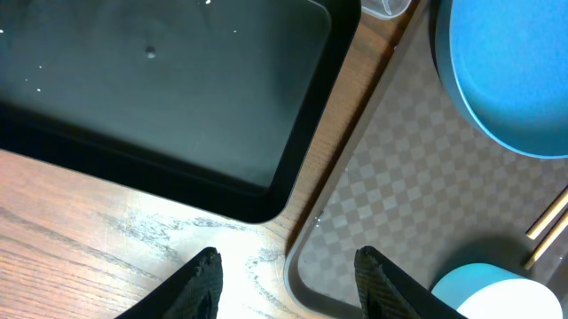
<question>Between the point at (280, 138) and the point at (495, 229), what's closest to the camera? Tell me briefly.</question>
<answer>The point at (280, 138) is nearer the lens.</answer>
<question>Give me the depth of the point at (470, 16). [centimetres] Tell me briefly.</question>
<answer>Close to 24.0 cm.</answer>
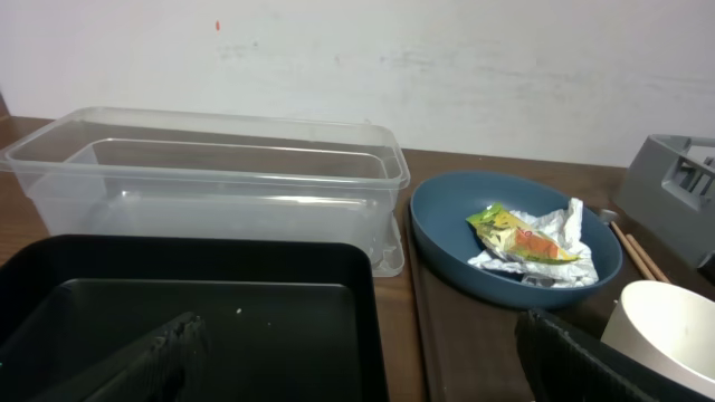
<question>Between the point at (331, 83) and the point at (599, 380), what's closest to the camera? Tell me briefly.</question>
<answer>The point at (599, 380) is nearer the lens.</answer>
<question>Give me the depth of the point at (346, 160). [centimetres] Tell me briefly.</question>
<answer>Close to 40.9 cm.</answer>
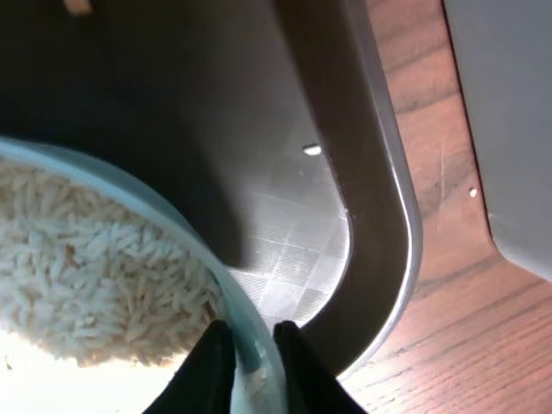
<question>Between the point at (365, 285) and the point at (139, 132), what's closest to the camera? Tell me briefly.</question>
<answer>The point at (139, 132) is nearer the lens.</answer>
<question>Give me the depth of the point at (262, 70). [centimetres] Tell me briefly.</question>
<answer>Close to 9.0 cm.</answer>
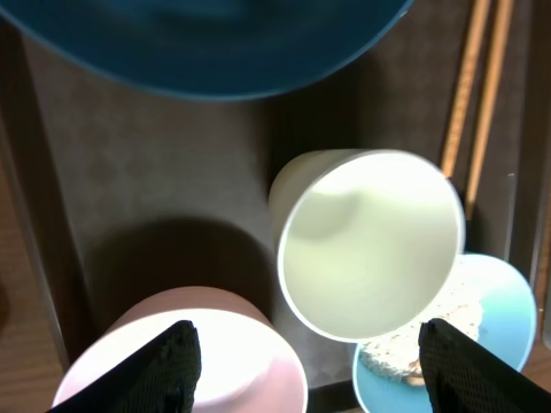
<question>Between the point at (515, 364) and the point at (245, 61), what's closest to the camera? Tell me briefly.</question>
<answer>The point at (245, 61) is nearer the lens.</answer>
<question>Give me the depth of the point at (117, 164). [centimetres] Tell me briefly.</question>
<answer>Close to 19.4 cm.</answer>
